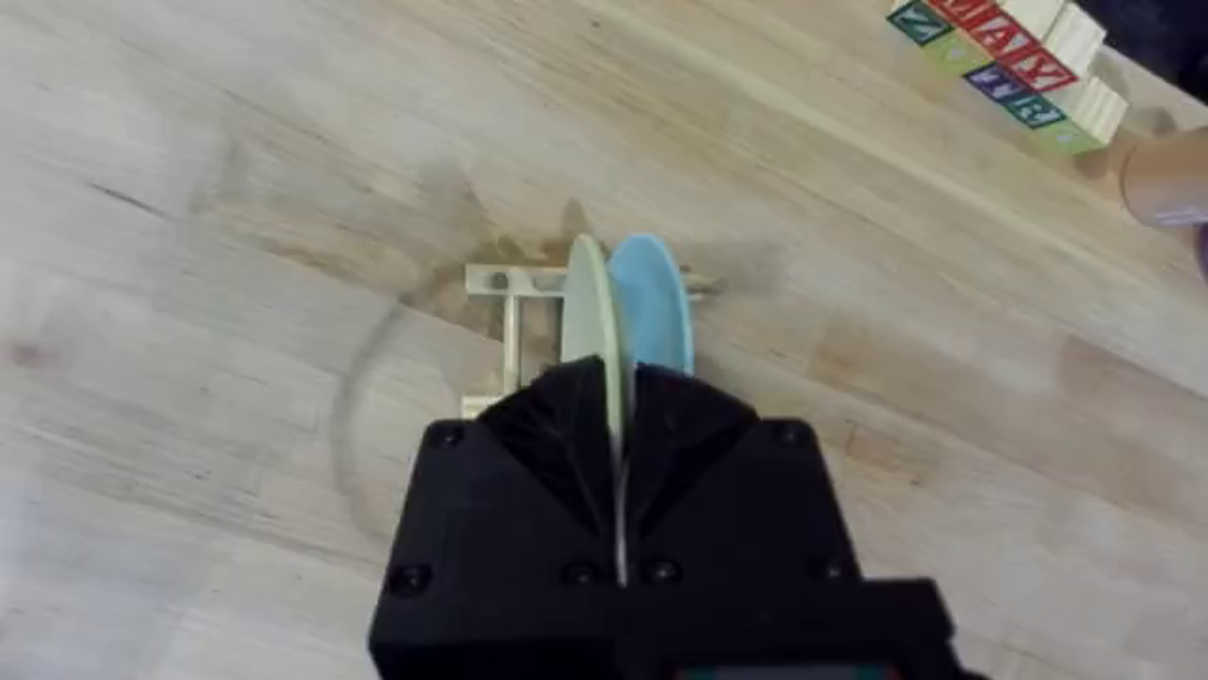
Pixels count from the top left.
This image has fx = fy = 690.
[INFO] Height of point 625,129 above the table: 0.0 centimetres
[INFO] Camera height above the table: 37.0 centimetres
